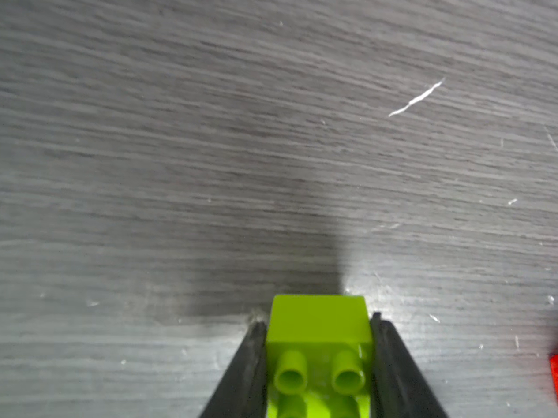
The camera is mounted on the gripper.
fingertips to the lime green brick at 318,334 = 15 mm.
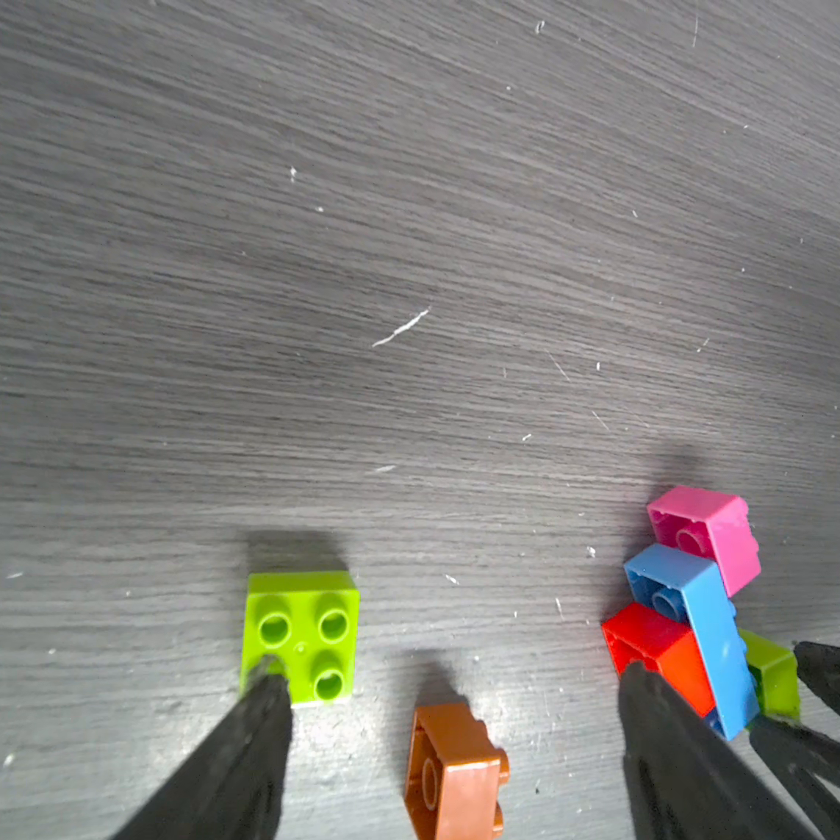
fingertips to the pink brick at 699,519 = 133 mm.
